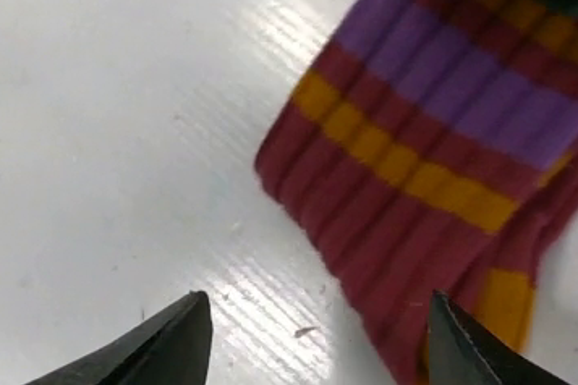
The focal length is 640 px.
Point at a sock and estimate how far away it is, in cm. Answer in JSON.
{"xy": [452, 97], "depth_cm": 17.5}
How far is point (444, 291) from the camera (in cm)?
17.3
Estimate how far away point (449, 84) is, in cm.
17.5
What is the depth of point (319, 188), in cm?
18.5
